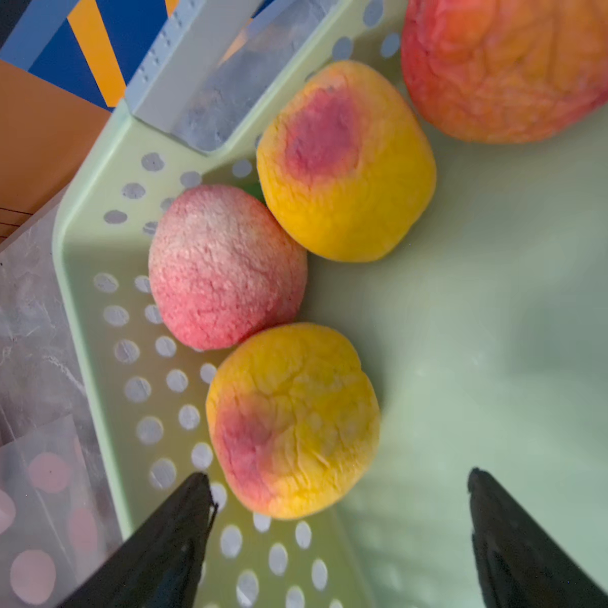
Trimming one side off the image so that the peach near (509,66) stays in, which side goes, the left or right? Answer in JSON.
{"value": "left"}
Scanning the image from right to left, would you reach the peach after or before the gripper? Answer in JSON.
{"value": "before"}
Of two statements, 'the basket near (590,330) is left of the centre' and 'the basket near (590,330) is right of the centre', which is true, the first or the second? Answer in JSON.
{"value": "the second"}
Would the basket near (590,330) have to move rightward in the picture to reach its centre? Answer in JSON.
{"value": "no"}
